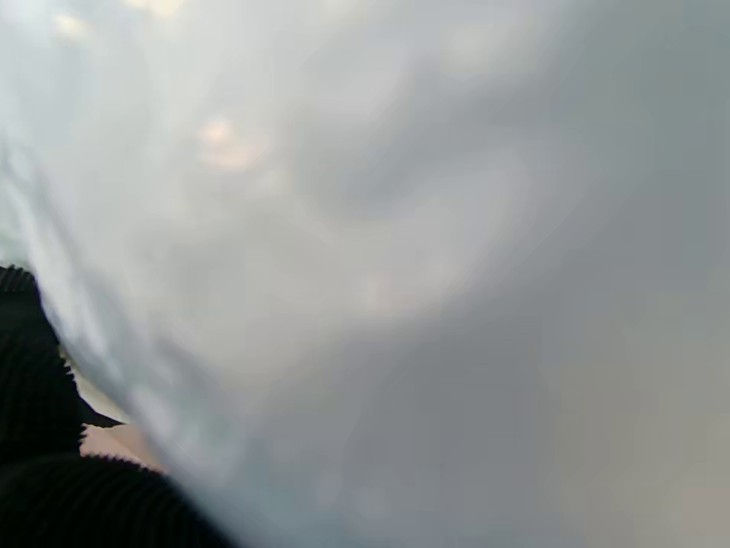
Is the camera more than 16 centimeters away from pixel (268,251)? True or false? false
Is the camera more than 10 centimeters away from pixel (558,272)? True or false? false
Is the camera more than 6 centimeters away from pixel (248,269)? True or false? true
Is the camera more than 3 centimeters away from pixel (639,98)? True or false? true
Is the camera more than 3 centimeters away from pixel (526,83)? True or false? true
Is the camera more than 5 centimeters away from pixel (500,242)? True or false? true
